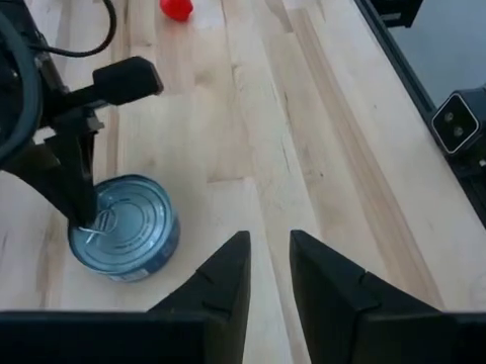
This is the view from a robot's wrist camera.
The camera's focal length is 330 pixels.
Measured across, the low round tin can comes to 3 in.
